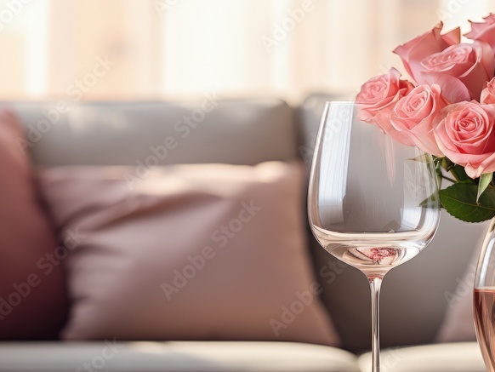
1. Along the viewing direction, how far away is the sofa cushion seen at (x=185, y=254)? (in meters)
around 1.66 meters
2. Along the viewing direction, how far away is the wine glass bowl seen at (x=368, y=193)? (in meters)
around 0.88 meters
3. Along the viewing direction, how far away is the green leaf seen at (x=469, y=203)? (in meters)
around 0.93 meters
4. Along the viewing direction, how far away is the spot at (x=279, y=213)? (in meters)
around 1.75 meters
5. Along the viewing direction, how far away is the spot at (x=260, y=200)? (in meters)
around 1.73 meters
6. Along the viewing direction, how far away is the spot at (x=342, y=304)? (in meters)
around 1.85 meters
